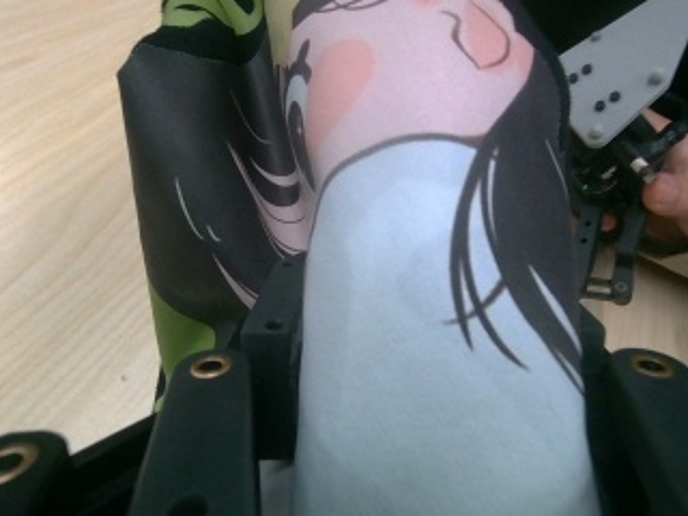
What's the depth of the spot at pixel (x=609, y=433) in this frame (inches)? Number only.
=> 2.5
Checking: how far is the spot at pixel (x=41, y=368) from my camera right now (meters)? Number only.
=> 0.205
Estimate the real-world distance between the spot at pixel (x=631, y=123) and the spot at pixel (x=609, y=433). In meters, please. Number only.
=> 0.202
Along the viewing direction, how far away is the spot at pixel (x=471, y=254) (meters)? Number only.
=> 0.060
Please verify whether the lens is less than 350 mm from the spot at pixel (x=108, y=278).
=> Yes.
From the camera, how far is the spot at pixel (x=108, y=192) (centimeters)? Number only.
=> 27.0
